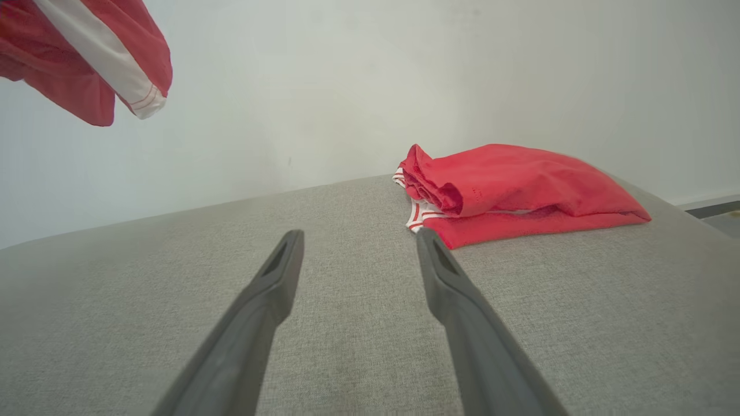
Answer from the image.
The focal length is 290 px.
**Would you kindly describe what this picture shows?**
Two dark gripper fingers reach over a grey fabric-like surface where a red cloth item with white trim lies near a pale wall, while another red and white cloth item appears at the upper left.

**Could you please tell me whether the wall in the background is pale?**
Yes, the wall in the background is pale.

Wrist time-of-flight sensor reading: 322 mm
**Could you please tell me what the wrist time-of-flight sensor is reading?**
322 mm

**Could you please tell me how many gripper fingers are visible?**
Two gripper fingers

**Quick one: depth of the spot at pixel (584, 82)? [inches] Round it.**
21

